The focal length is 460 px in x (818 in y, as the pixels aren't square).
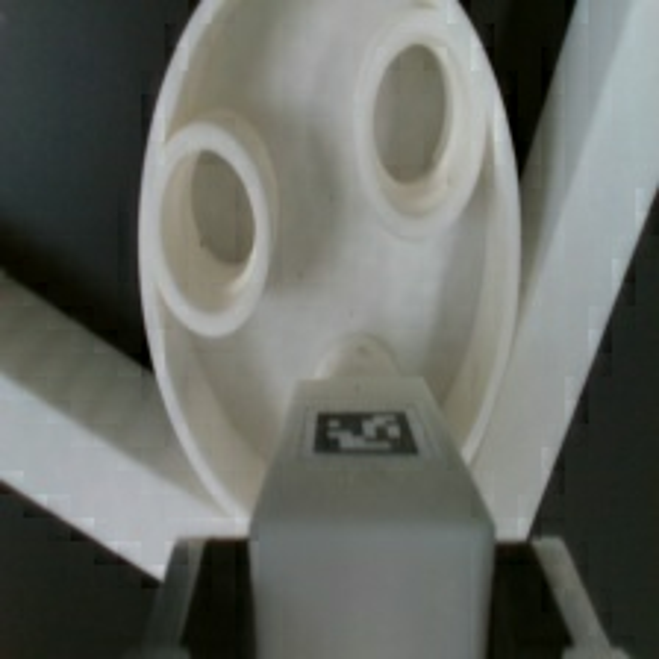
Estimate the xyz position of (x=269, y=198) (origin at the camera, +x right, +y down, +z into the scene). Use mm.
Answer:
(-19, -20, 133)

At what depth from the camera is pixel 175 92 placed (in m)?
0.120

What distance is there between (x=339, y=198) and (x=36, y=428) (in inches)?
3.88

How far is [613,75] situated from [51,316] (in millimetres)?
174

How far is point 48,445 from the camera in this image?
0.457 feet

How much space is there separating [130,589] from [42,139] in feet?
0.329

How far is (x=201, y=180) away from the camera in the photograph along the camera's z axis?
0.148m

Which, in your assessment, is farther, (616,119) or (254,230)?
(254,230)

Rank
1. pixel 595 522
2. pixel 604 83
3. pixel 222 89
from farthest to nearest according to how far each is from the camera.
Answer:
pixel 595 522 → pixel 222 89 → pixel 604 83

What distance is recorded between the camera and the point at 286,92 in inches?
5.47

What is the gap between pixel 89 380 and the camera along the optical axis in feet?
0.495

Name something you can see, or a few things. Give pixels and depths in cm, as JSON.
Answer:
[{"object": "leg", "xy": [586, 207], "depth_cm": 12.0}, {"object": "seat", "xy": [325, 251], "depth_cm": 14.9}]

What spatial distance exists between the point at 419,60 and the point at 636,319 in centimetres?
9.0

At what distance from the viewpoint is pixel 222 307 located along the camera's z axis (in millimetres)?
137

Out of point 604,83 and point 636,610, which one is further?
point 636,610

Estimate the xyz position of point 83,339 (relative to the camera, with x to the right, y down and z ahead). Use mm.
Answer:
(-86, 3, 160)

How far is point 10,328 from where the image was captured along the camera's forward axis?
0.147 meters

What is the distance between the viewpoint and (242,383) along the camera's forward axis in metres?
0.156
